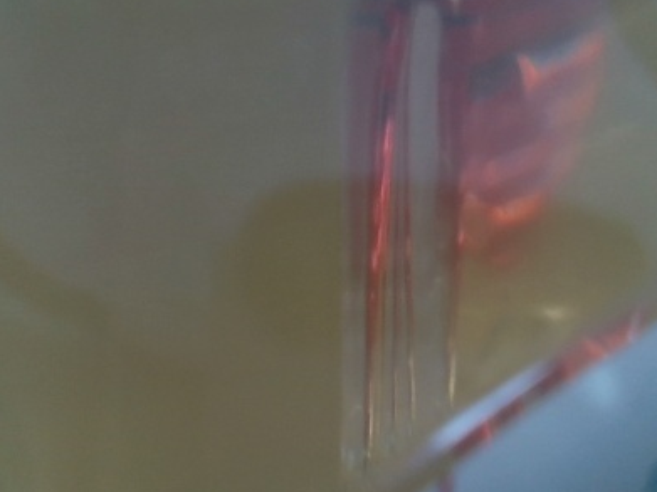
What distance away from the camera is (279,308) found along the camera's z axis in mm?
185

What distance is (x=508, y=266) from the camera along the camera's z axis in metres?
0.209

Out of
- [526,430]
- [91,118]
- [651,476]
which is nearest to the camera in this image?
[651,476]

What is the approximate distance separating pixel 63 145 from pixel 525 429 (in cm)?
13.2

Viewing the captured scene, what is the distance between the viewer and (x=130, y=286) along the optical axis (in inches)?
7.01

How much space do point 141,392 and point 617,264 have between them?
0.132 m

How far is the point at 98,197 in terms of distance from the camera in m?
0.192

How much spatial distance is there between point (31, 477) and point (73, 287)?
0.094 meters

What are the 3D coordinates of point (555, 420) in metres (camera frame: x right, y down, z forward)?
(0.048, 0.037, 0.163)

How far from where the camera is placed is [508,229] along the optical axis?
8.39 inches

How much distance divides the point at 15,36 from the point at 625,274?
0.567 feet

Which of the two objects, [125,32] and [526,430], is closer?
[526,430]

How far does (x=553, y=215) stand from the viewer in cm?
21.6

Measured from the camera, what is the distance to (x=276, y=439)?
0.155 m

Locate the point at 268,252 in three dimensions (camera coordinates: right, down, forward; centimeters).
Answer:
(-1.6, 0.2, 19.6)

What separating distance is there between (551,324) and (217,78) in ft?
0.373

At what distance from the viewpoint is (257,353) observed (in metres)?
0.172

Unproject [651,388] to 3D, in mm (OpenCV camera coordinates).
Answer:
(86, 38, 205)

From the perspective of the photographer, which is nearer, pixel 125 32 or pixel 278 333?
pixel 278 333

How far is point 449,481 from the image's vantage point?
15.7cm

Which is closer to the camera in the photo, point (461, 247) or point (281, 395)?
point (281, 395)

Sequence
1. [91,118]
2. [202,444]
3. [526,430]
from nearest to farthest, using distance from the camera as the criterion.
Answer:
[202,444] → [526,430] → [91,118]
